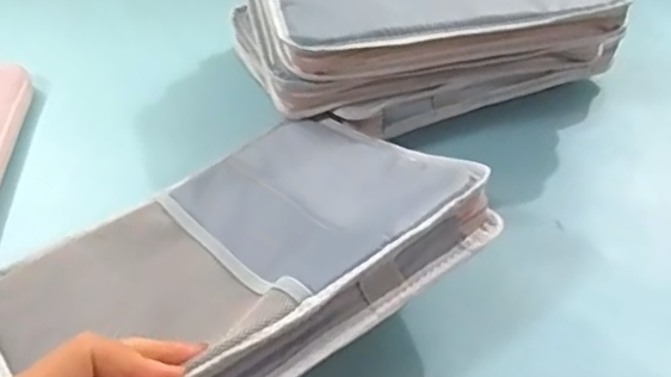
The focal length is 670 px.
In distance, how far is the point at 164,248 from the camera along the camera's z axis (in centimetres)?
45.0

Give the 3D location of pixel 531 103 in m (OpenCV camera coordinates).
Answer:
(0.179, -0.078, 0.605)

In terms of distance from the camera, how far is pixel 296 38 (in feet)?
1.625

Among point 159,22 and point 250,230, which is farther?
point 159,22

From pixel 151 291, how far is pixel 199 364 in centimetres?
11.7

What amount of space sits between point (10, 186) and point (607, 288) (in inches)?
18.37

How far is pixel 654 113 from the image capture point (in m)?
0.586

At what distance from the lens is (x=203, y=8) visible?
2.885 feet

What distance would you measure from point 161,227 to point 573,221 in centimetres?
30.2

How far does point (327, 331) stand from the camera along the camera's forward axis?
0.354 m

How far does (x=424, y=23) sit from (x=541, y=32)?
9.7cm

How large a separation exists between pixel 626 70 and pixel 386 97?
0.860 feet

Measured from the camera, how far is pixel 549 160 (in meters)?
0.555

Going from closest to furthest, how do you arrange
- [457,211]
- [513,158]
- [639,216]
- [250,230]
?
[457,211] → [250,230] → [639,216] → [513,158]

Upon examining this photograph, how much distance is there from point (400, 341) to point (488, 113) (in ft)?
0.834

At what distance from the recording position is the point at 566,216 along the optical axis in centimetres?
50.7

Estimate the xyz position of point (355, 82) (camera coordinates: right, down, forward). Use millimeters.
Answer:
(15, -82, 512)

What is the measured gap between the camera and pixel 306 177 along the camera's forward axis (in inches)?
18.58

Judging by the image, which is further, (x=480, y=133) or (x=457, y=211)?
(x=480, y=133)

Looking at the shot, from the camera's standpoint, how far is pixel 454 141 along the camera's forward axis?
0.565 m

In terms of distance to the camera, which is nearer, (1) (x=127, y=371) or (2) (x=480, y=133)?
(1) (x=127, y=371)

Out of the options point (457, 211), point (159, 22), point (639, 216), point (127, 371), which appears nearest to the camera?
point (127, 371)

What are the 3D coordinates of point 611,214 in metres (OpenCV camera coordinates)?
(0.209, 0.019, 0.506)
